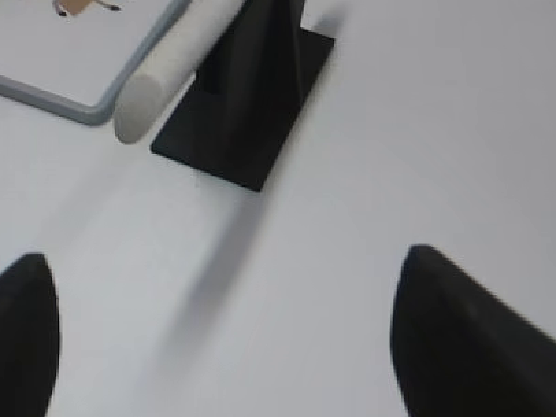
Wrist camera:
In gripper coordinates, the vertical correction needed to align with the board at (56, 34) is 4.3 centimeters down.
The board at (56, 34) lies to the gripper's left.
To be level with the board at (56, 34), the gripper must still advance 38.3 centimeters.
